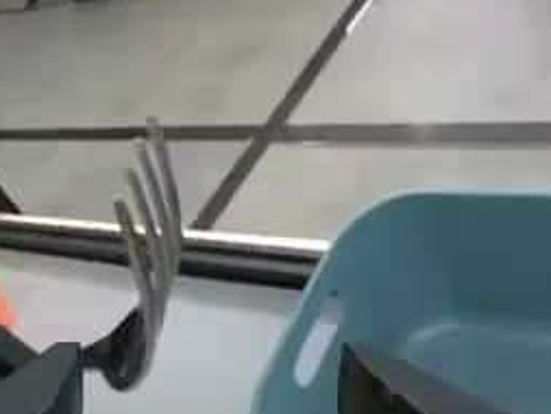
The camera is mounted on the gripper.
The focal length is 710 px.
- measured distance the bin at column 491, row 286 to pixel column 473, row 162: 1.40 metres
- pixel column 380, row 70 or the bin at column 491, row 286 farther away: Pixel column 380, row 70
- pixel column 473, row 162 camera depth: 1.69 metres
